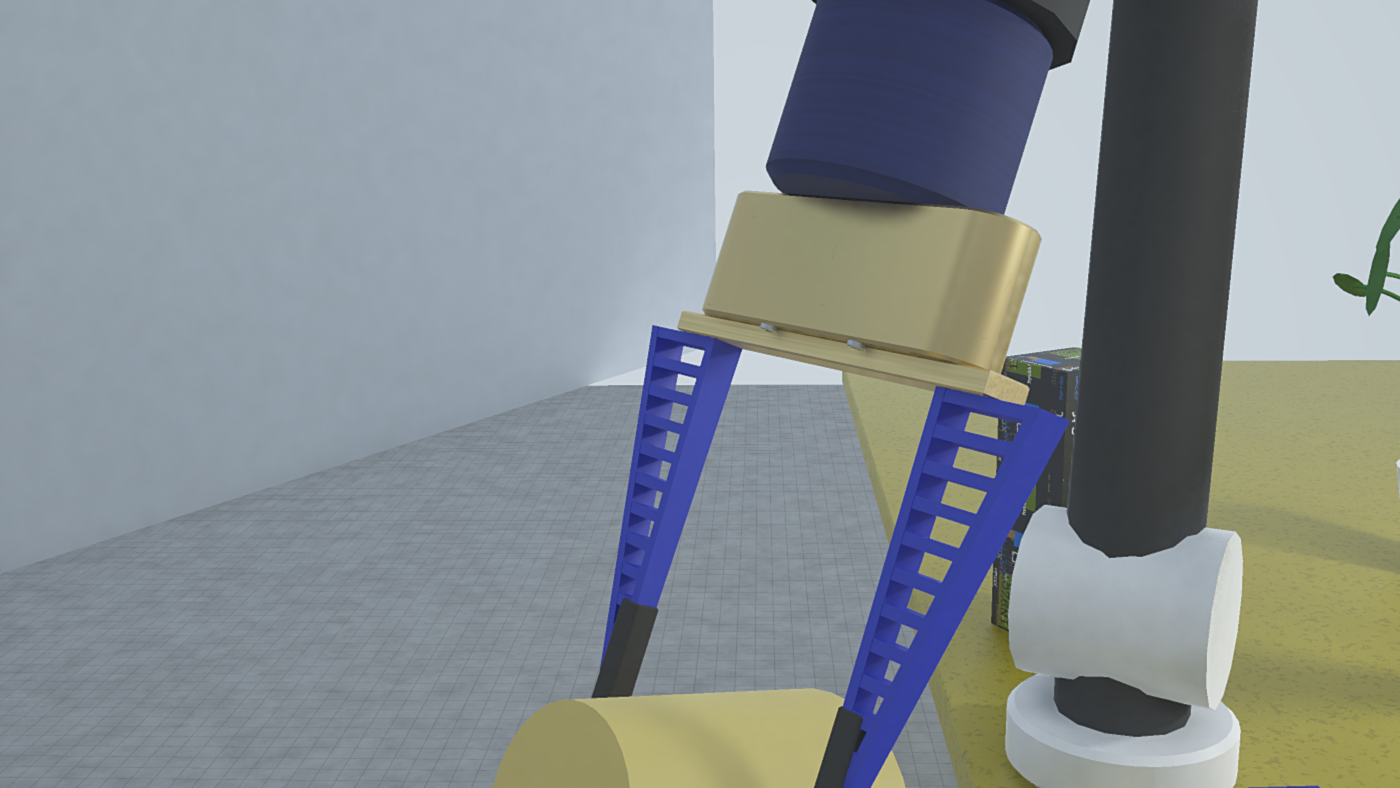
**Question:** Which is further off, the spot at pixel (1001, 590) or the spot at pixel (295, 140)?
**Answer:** the spot at pixel (295, 140)

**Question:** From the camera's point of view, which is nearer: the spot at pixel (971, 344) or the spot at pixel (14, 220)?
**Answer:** the spot at pixel (971, 344)

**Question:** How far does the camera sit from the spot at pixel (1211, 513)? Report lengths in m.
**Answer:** 1.25 m

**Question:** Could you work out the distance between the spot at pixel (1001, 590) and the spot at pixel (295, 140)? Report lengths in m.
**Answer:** 3.25 m

